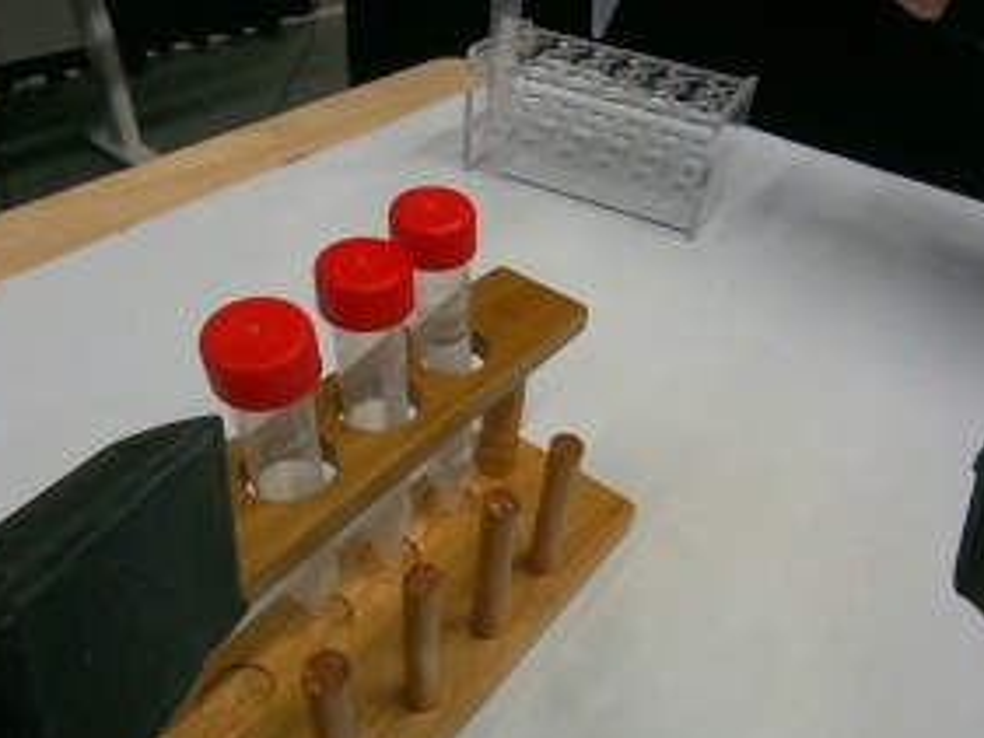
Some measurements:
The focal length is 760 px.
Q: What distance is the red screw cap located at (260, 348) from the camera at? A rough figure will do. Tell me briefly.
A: Approximately 14 cm.
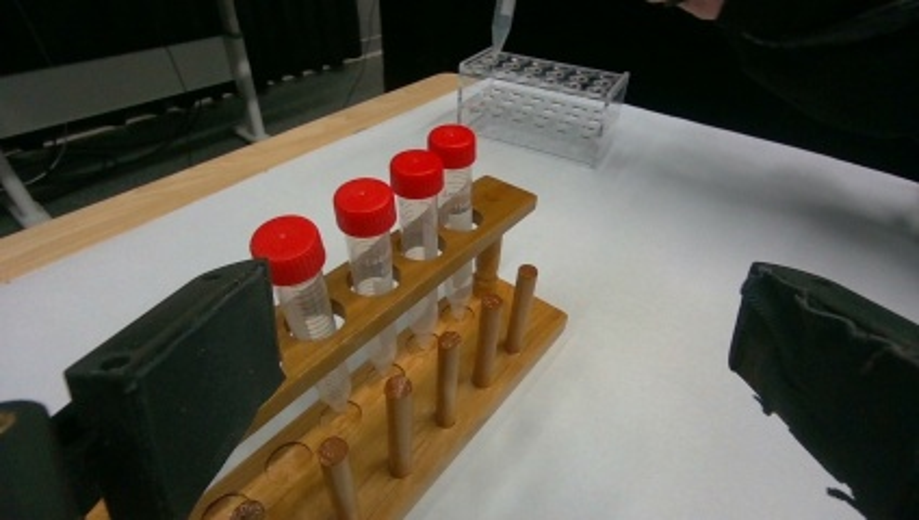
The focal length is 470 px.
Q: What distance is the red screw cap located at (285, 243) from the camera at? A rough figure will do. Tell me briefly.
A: Approximately 14 cm.
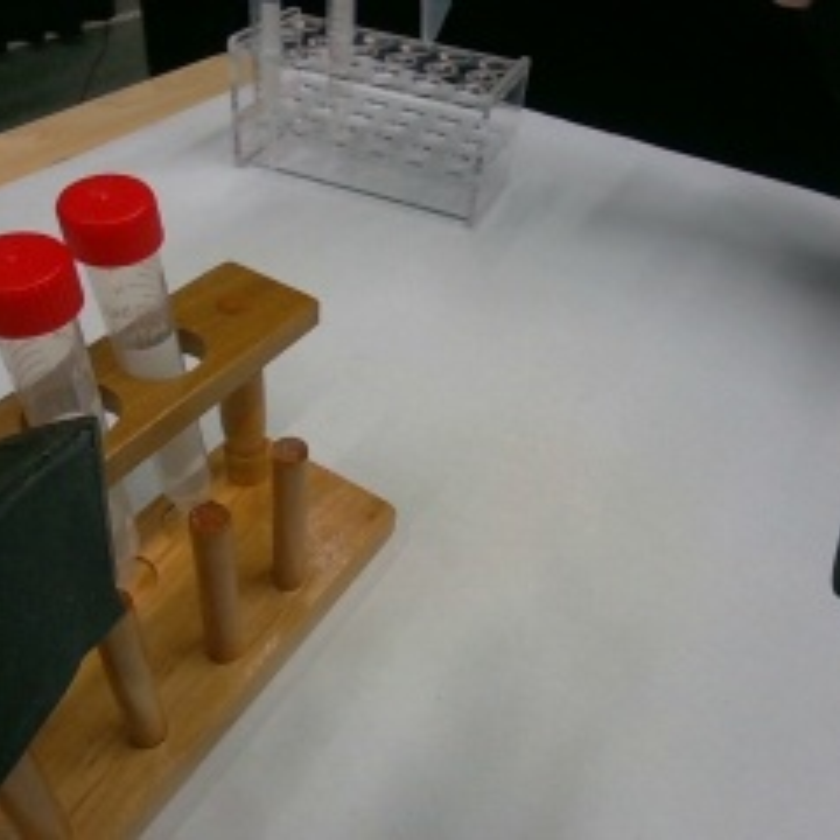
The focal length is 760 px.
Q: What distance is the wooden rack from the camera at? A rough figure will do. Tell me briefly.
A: Approximately 21 cm.
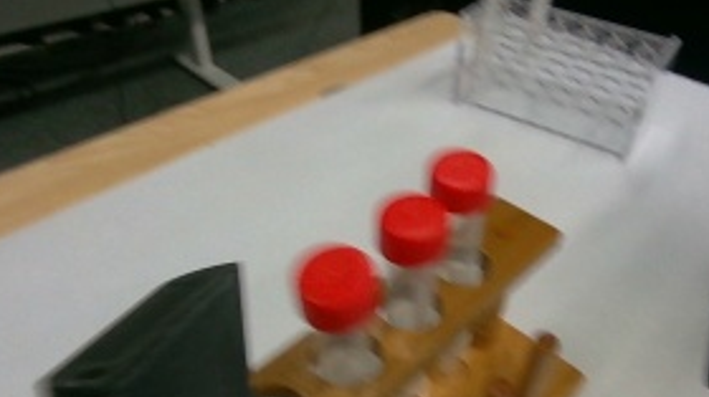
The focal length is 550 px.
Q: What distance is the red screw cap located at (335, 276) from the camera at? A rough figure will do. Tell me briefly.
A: Approximately 13 cm.
